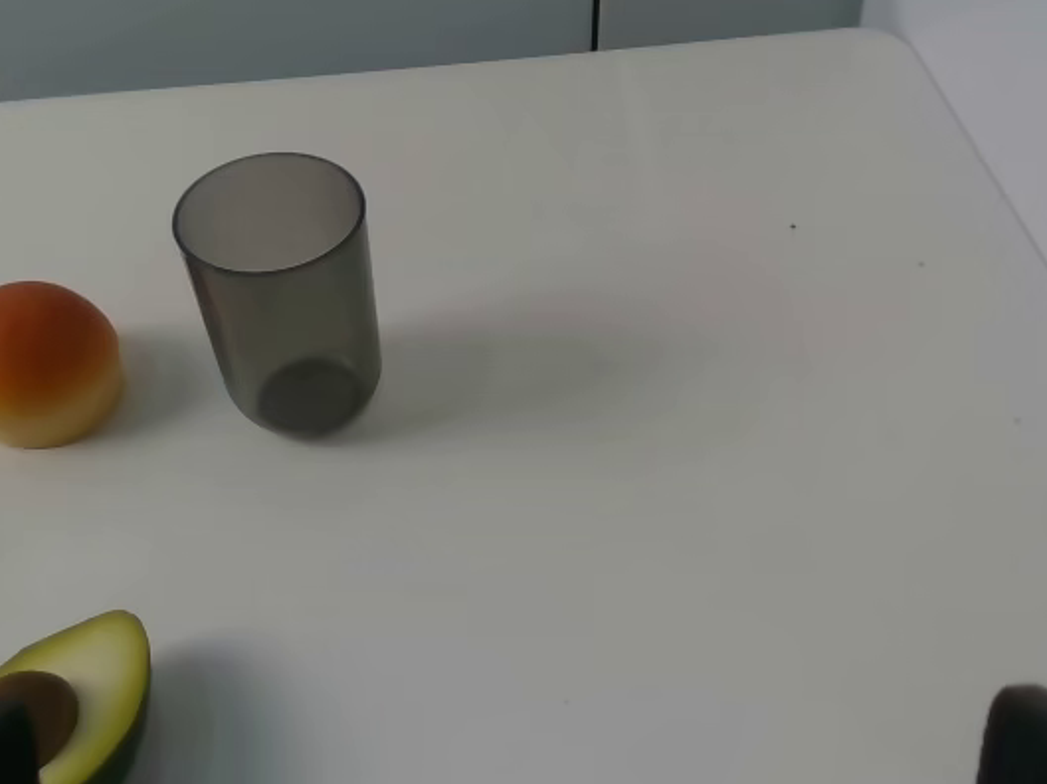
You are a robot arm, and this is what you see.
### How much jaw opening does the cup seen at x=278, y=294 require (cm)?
The span of the cup seen at x=278, y=294 from edge to edge is 6.4 centimeters.

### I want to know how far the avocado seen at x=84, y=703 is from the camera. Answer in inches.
In this image, the depth of the avocado seen at x=84, y=703 is roughly 14.6 inches.

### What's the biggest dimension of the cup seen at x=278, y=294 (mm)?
Measured end to end, the cup seen at x=278, y=294 is approximately 110 millimeters.

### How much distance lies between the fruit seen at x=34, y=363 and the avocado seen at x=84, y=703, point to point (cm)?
Straight-line distance, the fruit seen at x=34, y=363 to the avocado seen at x=84, y=703: 14.5 centimeters.

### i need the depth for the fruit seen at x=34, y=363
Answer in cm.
The z-distance from the camera to the fruit seen at x=34, y=363 is 45.5 centimeters.

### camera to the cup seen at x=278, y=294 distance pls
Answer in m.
The cup seen at x=278, y=294 is at a depth of 0.406 meters.

